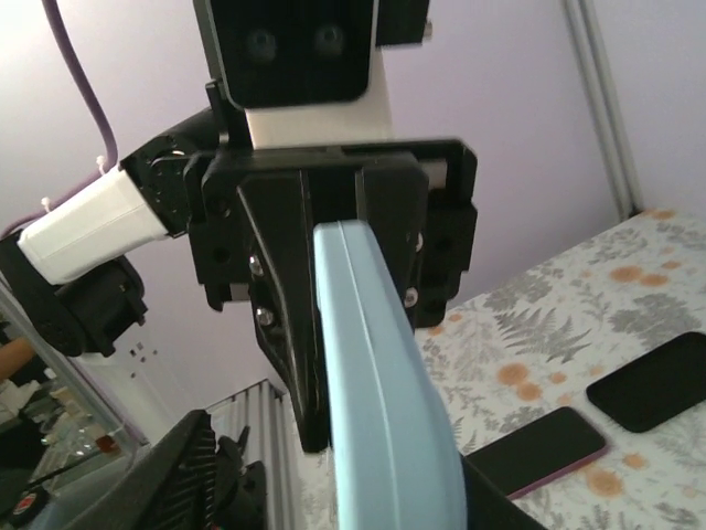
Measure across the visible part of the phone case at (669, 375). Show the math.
True size ~ 7.5 cm
Opposite edges: (655, 349), (687, 408)
Size in pixels = sqrt((687 - 655)**2 + (408 - 349)**2) = 67 px
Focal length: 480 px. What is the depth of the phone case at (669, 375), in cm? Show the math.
Distance from the camera = focal length * true size / size in pixels = 480 * 7.5 / 67 = 53.7 cm
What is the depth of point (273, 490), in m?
0.66
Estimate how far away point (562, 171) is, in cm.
81.1
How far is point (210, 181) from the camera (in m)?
0.15
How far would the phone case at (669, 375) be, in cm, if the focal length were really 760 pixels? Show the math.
Distance from the camera = focal length * true size / size in pixels = 760 * 7.5 / 67 = 85.1 cm
